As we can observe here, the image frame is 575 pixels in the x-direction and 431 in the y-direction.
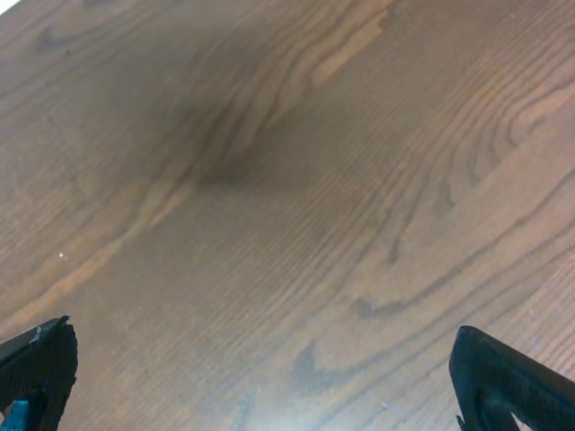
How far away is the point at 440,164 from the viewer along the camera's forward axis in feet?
1.257

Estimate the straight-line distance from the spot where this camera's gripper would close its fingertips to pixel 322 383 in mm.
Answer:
265

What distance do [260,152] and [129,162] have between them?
5.37 inches

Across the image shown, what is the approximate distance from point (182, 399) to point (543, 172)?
0.388m

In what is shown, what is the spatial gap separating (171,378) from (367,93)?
33.3 centimetres

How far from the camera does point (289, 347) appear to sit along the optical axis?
1.119 feet

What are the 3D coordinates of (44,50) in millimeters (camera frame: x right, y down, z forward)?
(-285, -194, 433)

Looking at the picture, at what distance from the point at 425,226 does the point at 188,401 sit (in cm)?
26.3

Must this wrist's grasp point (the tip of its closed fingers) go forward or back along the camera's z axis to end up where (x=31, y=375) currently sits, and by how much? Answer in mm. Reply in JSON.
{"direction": "back", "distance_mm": 20}

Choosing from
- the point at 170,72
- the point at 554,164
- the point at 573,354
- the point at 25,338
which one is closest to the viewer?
the point at 25,338

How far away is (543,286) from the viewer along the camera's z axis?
0.351 m

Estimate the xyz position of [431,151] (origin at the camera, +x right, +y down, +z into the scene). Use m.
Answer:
(0.139, -0.062, 0.387)

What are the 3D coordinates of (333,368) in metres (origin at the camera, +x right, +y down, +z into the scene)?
(0.039, 0.131, 0.336)

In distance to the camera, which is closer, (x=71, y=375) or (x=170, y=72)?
(x=71, y=375)

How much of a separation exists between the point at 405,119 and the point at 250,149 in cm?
15.7

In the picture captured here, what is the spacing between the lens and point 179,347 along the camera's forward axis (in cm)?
34.3

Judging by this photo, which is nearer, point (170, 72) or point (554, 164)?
point (554, 164)

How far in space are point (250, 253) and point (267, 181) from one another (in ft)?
0.239

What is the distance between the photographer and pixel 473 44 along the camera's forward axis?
0.418 m

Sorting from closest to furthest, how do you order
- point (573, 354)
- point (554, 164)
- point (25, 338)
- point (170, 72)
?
point (25, 338)
point (573, 354)
point (554, 164)
point (170, 72)

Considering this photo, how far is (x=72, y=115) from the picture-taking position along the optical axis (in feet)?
1.342

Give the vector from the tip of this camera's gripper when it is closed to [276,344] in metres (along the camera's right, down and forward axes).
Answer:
(-0.003, 0.079, 0.248)

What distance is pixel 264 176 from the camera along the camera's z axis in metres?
0.384

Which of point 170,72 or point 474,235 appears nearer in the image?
point 474,235

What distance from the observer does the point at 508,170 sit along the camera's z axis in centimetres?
38.0

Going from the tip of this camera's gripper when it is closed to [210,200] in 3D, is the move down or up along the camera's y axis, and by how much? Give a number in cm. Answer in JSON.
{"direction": "up", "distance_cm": 4.9}

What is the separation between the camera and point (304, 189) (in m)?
0.379
